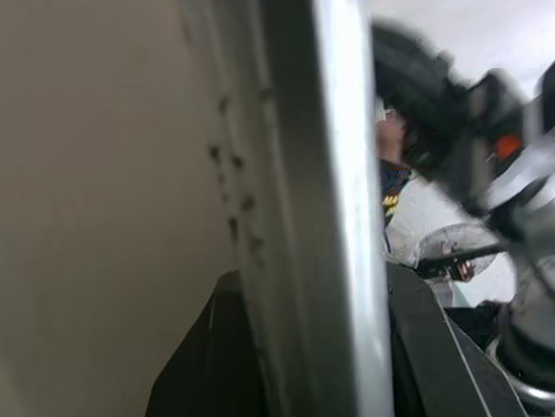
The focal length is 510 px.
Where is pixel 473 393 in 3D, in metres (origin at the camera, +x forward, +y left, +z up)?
(0.062, -0.024, -0.023)

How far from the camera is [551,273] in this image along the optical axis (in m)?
0.284

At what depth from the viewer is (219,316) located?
7.0 cm

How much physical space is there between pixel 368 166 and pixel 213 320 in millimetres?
31

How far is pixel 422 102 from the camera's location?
25.3 cm

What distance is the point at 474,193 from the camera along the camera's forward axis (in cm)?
24.5

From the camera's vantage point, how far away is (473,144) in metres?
0.249

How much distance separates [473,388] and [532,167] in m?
0.204

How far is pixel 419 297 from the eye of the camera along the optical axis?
7.1 cm

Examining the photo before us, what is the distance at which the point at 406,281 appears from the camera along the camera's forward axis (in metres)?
0.073

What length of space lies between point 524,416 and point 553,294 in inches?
10.21

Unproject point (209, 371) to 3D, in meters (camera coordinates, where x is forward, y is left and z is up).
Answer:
(0.065, 0.009, -0.021)

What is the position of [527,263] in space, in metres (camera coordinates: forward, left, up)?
(0.292, -0.144, -0.032)

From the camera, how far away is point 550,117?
227mm

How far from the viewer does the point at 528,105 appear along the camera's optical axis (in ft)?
0.778
